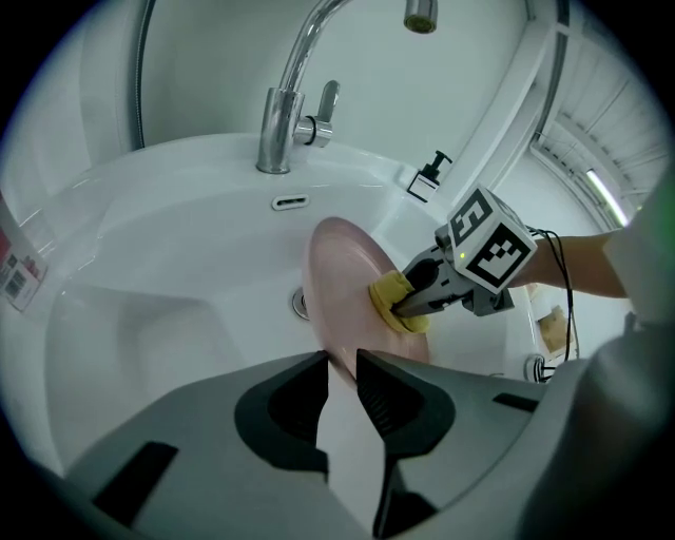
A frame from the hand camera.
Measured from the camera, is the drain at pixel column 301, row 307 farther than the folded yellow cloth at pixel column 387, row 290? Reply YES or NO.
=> YES
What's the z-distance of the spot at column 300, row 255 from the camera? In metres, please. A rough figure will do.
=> 0.26 metres
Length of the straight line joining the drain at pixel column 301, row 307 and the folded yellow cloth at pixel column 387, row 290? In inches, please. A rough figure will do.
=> 5 inches
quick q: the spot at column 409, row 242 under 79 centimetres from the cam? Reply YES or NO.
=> YES
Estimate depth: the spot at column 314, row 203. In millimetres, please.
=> 222 millimetres
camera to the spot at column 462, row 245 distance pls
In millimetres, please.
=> 126 millimetres
